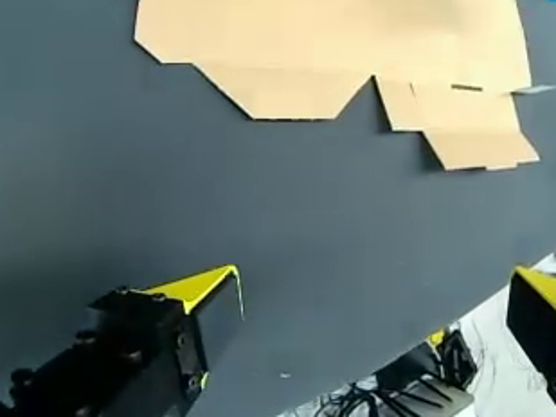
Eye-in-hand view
Input: Okay, how far behind the point at (112,279) does the point at (443,119) sit? Round it.
Output: 8 centimetres
Input: Which would the camera see as farther away: the point at (452,36) or the point at (150,257)?
Output: the point at (452,36)
Input: How far from the camera would you say the point at (213,49) is? Round it.
Output: 23 centimetres
Input: How far does the camera sit from the point at (542,286)? Round it.
Output: 7 centimetres
Input: Quick check: how far is the point at (542,286) from the point at (213,49)? Round it.
Output: 23 centimetres
Input: Guess how far the point at (170,311) is from the lens. Round it.
Output: 8 centimetres
